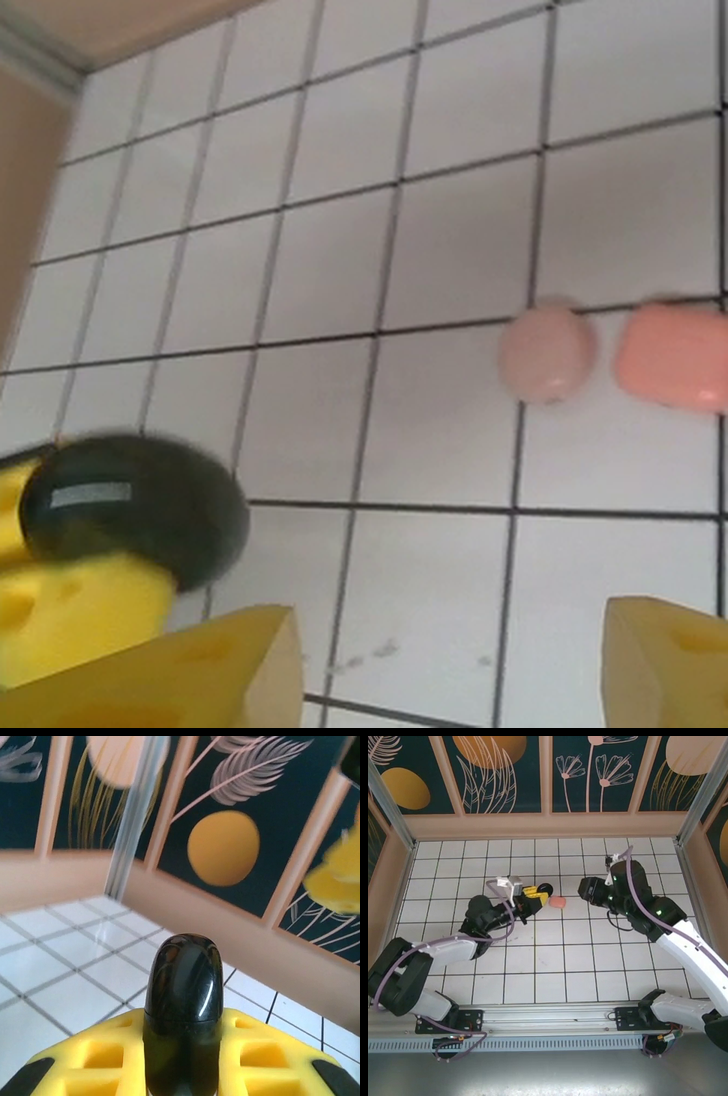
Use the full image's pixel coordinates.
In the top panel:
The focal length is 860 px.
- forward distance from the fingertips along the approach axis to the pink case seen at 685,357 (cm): 26.0
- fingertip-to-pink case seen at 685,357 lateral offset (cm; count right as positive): 10.7
